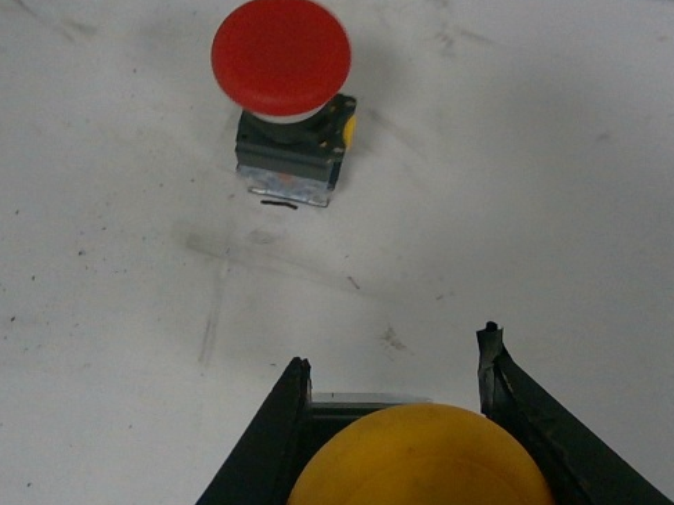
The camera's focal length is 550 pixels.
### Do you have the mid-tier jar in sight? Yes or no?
No.

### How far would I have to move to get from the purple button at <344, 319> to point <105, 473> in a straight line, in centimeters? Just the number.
No purple button in view.

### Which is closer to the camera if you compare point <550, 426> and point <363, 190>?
point <550, 426>

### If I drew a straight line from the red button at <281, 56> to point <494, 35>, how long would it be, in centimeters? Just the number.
13.1

